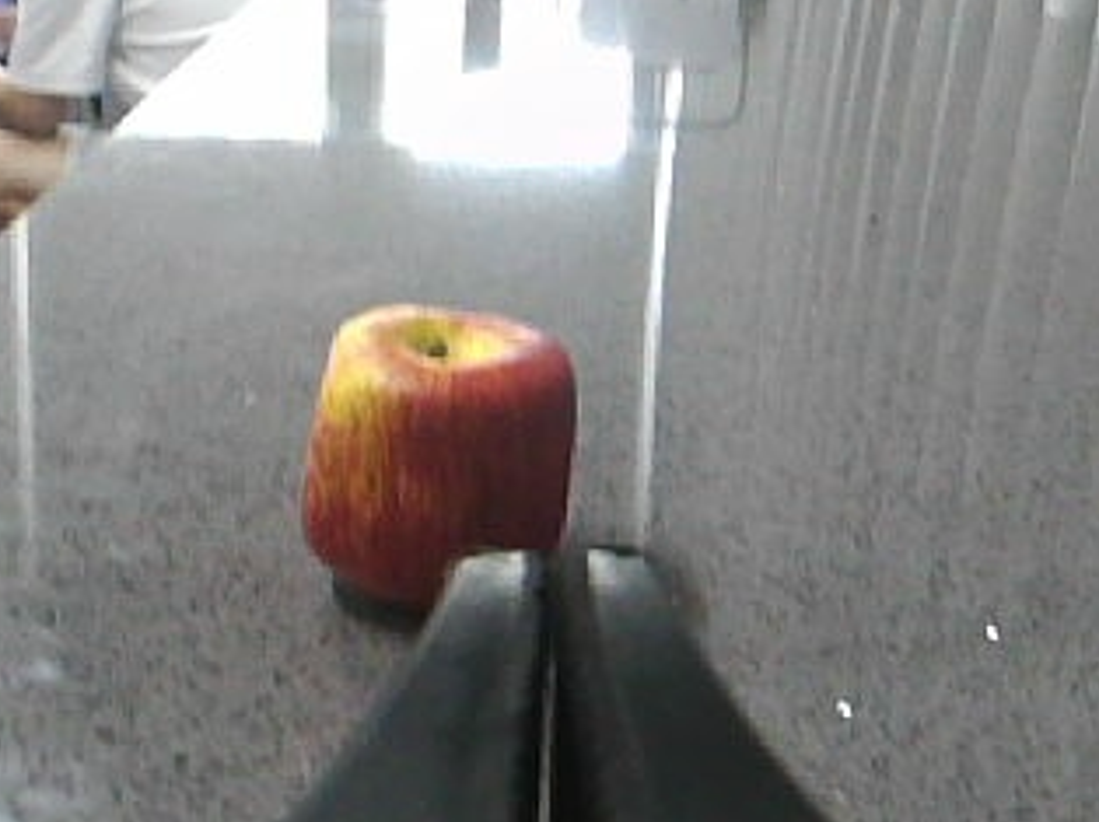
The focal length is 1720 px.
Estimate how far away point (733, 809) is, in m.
0.087
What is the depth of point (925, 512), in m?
0.498
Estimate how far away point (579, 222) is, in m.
0.791
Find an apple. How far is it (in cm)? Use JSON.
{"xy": [439, 456], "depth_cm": 39.4}
